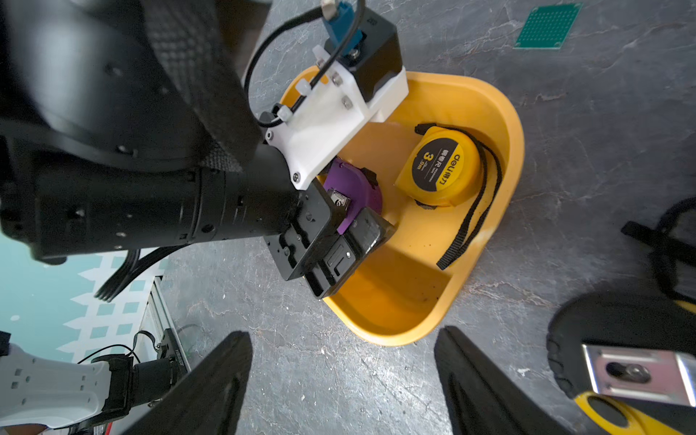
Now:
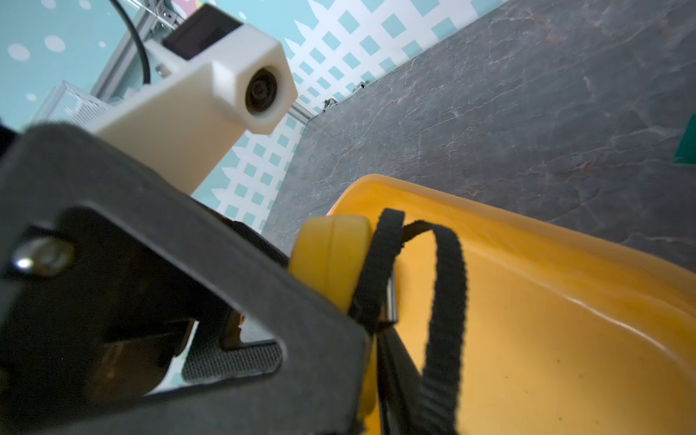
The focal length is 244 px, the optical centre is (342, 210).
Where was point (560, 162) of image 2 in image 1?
[457, 49]
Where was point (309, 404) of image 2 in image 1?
moved
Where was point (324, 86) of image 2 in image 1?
out of view
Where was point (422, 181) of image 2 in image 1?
hidden
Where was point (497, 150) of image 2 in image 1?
[419, 41]
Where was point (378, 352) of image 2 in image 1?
moved
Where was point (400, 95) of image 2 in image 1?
out of view
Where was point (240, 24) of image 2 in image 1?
moved
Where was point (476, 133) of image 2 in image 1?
[406, 25]
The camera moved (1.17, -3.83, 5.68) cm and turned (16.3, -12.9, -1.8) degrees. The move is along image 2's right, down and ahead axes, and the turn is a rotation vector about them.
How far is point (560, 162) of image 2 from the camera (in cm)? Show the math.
In image 1: (457, 49)
Lens distortion: small, but non-square pixels can throw off triangulation
Depth ≈ 16.3 cm
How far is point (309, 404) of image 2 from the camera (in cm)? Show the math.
In image 1: it moved, so can't triangulate
Depth ≈ 4.2 cm
